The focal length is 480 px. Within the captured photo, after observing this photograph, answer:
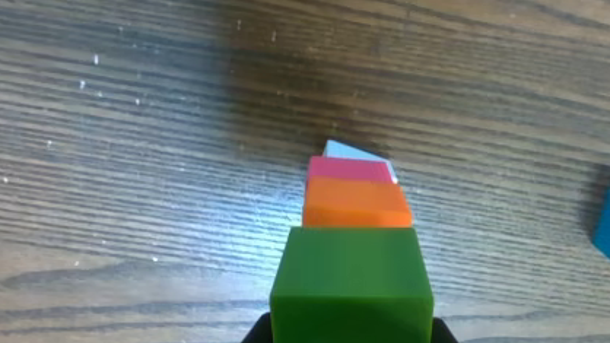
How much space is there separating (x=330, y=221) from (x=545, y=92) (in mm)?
117

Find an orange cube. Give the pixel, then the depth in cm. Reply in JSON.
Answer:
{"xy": [358, 203], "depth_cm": 11.3}

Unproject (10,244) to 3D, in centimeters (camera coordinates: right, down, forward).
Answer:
(-12.1, 3.0, 20.5)

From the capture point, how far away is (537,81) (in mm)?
175

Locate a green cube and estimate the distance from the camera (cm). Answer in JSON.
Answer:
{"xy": [350, 313], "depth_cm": 7.4}

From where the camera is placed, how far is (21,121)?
192 mm

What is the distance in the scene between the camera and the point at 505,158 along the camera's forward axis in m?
0.184

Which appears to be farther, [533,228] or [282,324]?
[533,228]

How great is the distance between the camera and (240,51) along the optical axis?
0.591ft

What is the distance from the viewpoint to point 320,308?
74mm

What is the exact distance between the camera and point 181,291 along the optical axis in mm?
207

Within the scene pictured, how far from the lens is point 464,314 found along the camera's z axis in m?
0.203

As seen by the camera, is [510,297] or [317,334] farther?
[510,297]

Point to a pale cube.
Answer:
(350, 152)

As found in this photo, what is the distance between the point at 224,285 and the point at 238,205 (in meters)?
0.037

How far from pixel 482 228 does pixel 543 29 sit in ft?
0.261

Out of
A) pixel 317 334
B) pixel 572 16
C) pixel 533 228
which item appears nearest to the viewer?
pixel 317 334

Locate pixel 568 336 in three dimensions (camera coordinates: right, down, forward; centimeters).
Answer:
(11.9, 7.5, 20.3)

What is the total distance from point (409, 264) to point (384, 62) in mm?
113

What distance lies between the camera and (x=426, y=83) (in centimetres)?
17.8
